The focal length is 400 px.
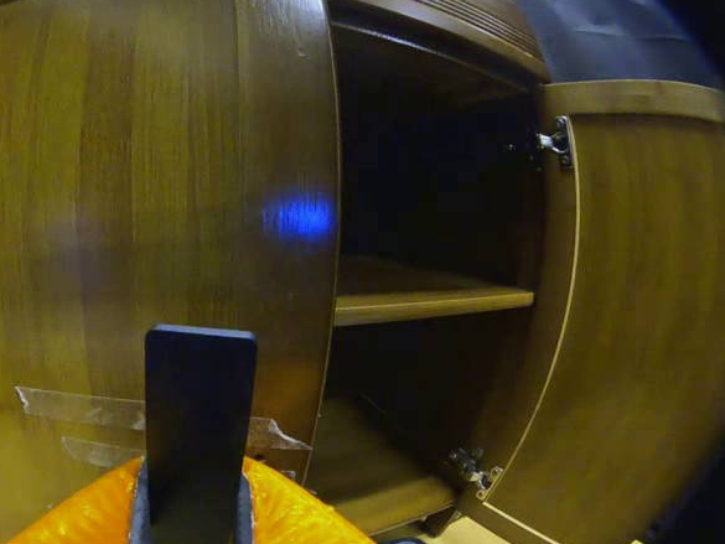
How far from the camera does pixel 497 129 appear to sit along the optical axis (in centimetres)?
35.1

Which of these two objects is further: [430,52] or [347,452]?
[347,452]

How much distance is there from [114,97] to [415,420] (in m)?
0.515

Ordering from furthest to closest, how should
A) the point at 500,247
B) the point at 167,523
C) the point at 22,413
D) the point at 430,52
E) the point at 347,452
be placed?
the point at 347,452 → the point at 500,247 → the point at 430,52 → the point at 22,413 → the point at 167,523

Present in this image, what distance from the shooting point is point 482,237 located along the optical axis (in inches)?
15.45

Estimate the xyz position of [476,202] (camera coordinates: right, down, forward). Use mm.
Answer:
(123, -77, 396)

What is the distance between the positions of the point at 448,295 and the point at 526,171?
0.159m

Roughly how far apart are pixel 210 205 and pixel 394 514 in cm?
41.3

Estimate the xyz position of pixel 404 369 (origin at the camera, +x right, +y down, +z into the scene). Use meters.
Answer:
(0.064, 0.146, 0.528)

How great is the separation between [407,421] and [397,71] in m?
0.463

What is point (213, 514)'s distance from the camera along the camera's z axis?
0.095m

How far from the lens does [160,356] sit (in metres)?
0.085

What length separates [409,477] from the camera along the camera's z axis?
17.01 inches

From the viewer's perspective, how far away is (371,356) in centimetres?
59.3

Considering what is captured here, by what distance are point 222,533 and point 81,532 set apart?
0.162 feet

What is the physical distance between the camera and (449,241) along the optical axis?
16.98 inches

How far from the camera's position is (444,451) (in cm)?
44.2

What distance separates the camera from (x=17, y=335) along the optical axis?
111 millimetres

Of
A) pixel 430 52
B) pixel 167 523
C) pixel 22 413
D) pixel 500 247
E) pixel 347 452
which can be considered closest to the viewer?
pixel 167 523

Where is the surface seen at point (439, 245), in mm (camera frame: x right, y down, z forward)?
(89, -32, 444)

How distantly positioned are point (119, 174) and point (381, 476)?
0.461 m

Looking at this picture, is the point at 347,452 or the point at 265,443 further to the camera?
the point at 347,452

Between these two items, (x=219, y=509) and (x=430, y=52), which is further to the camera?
(x=430, y=52)
